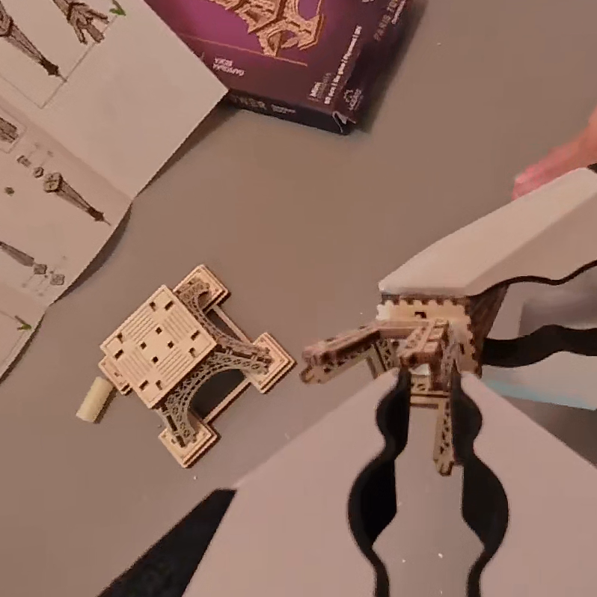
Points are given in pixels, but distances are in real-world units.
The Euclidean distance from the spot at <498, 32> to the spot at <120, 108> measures 21.7 centimetres.
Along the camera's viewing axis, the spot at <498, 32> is 37.1 centimetres out.
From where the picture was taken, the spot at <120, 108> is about 39.9 centimetres away.
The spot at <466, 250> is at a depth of 16.2 centimetres.
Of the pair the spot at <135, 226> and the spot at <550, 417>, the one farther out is the spot at <135, 226>.
